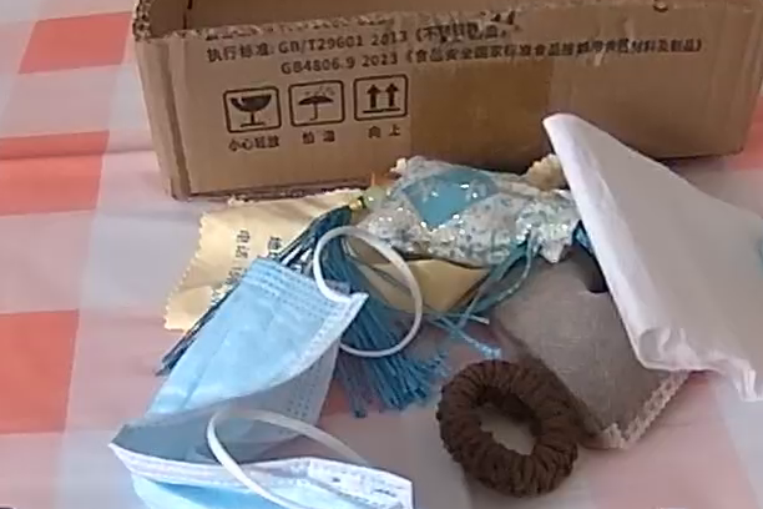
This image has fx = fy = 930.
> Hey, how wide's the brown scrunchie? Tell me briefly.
The brown scrunchie: about 43 mm.
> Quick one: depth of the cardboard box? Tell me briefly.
322 mm from the camera.
